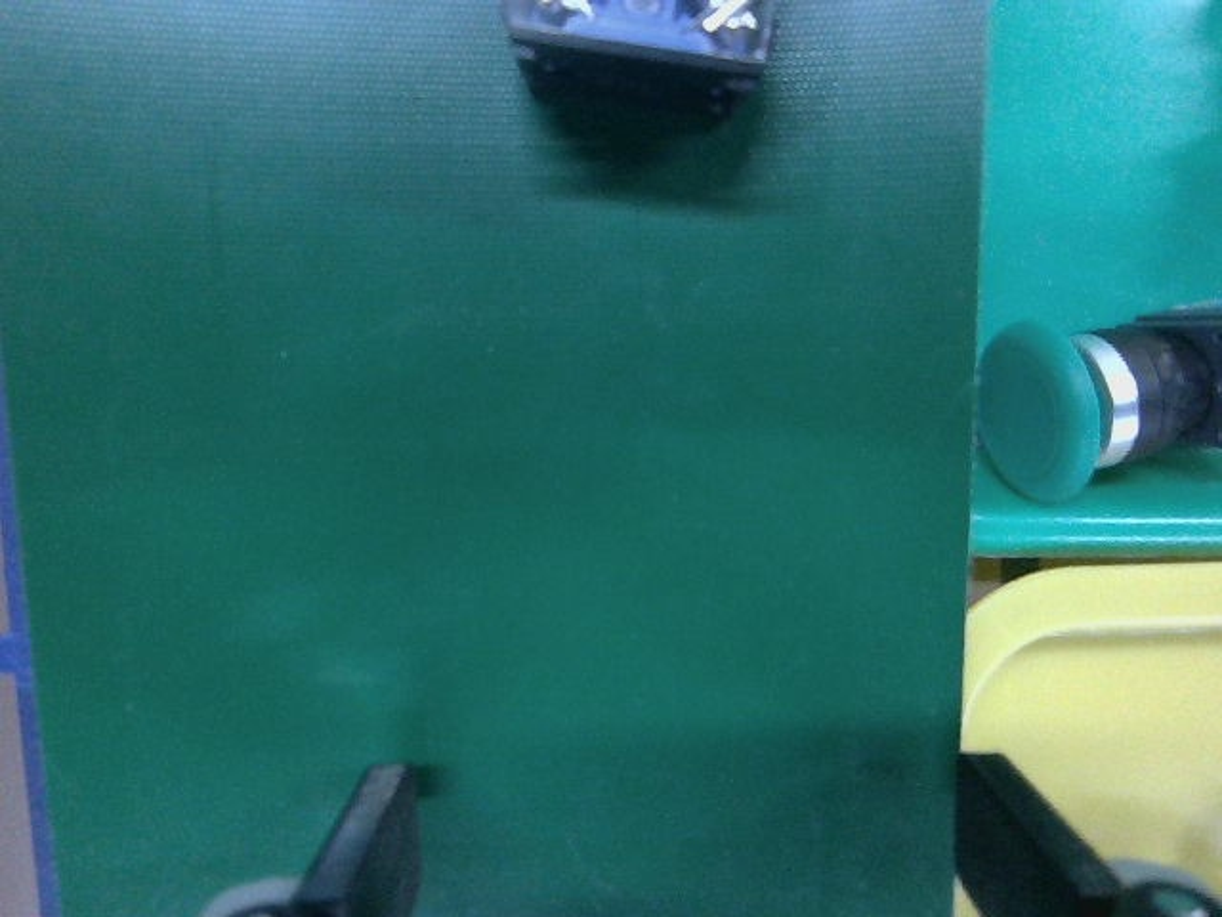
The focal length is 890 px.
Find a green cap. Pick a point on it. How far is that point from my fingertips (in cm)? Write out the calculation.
Where the fingertips would meet: at (680, 778), depth: about 16.0 cm
Green cap: at (1041, 425), depth: about 18.3 cm
Forward = object depth - fingertip depth = 18.3 - 16.0 = 2.3 cm
Right of the fingertips: about 7.6 cm
Down from the fingertips: about -6.5 cm
Straight-line distance = sqrt(forward^2 + right^2 + down^2) = sqrt(2.3^2 + 7.6^2 + (-6.5)^2) = 10.3 cm
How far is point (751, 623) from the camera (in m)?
0.145
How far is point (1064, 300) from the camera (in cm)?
21.2
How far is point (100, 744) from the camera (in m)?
0.139
